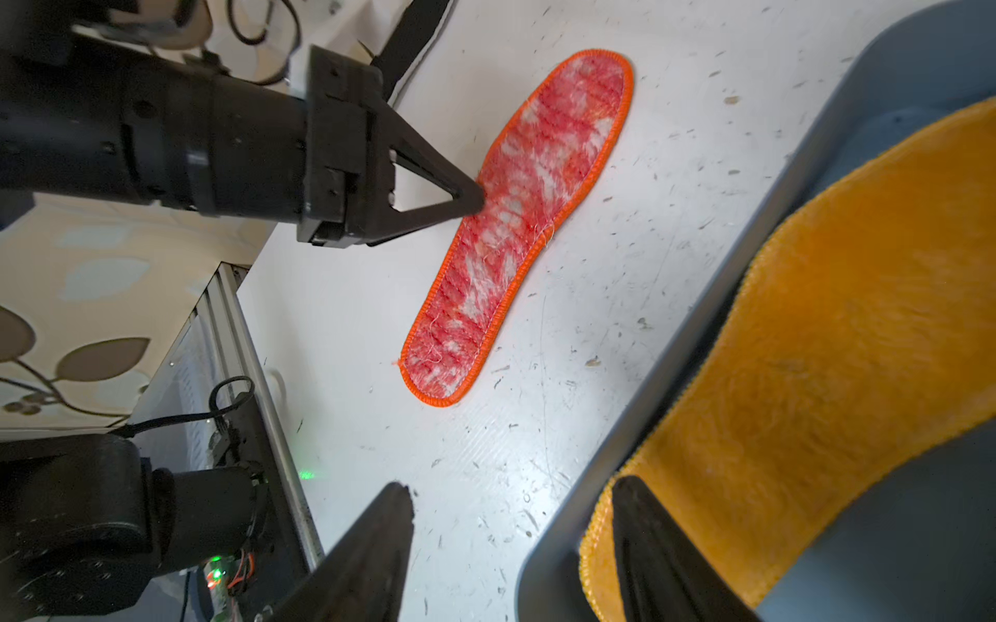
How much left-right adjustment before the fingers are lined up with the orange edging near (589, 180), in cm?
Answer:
That's 4.9 cm to the right.
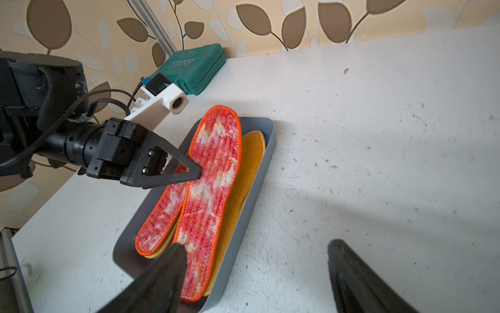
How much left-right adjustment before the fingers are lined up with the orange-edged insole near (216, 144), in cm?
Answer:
That's 5.6 cm to the left.
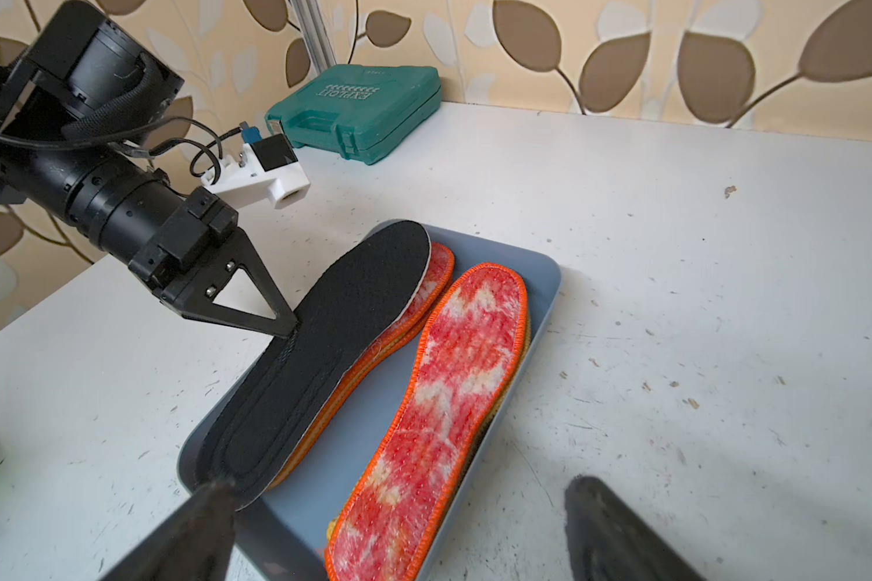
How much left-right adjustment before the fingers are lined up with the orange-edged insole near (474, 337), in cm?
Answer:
That's 5.9 cm to the right.
